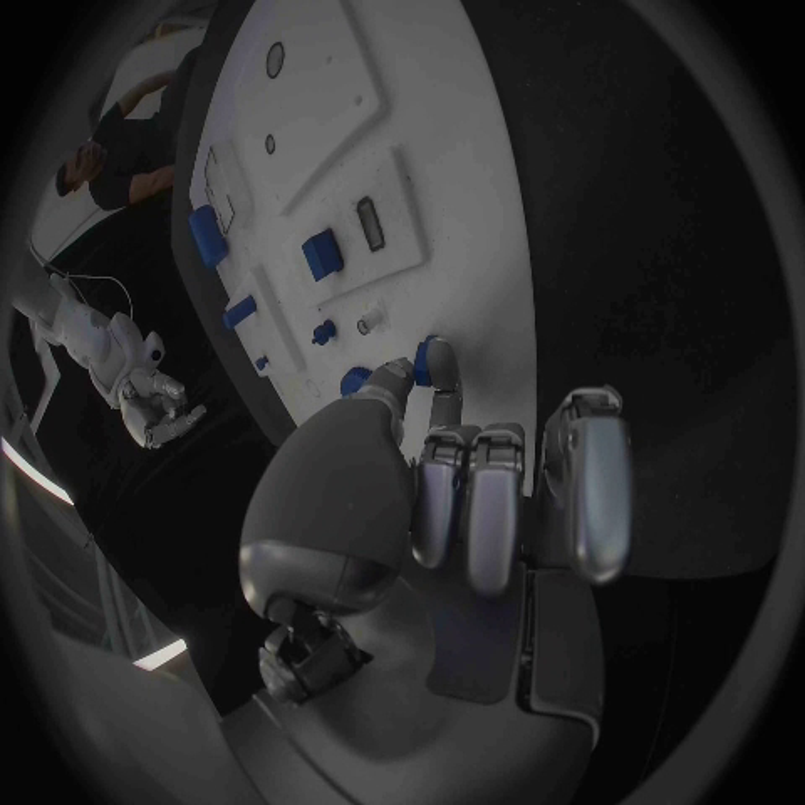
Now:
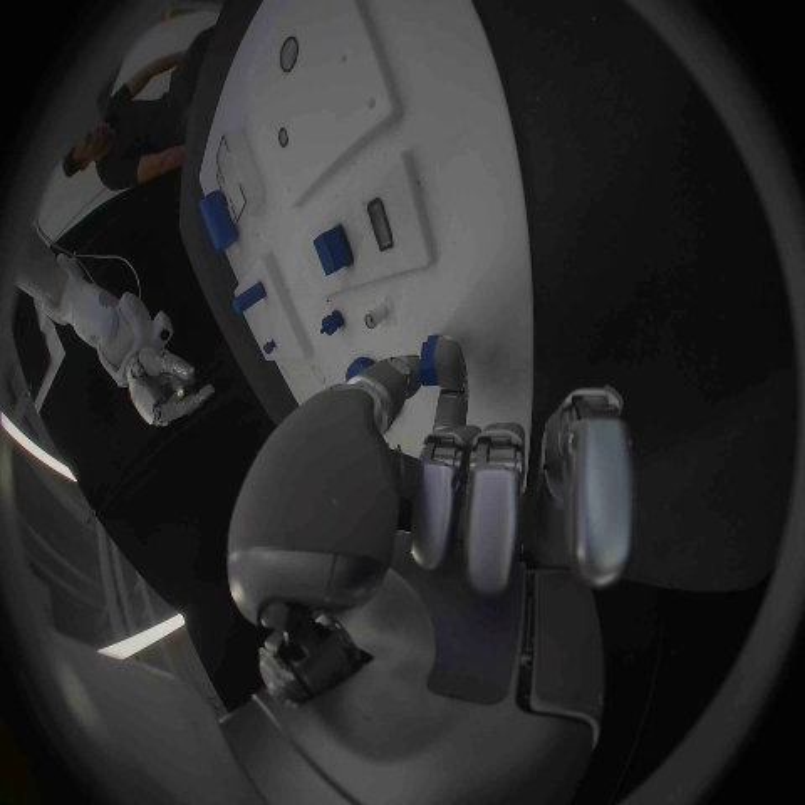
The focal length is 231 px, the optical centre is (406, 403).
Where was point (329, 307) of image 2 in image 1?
[321, 316]
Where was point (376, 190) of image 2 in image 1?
[365, 189]
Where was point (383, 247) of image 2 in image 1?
[374, 248]
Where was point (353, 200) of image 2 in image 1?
[341, 201]
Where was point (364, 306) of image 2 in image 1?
[357, 311]
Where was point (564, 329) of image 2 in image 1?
[565, 321]
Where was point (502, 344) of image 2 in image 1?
[501, 342]
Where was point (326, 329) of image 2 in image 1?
[318, 339]
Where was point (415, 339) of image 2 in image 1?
[409, 343]
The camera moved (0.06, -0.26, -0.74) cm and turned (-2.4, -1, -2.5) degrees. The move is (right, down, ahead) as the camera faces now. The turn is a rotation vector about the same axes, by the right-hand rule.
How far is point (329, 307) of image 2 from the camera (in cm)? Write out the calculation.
In image 1: (321, 316)
Lens distortion: too large to triangulate
Depth ≈ 20.0 cm
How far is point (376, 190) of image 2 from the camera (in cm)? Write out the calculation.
In image 1: (365, 189)
Lens distortion: too large to triangulate
Depth ≈ 10.4 cm
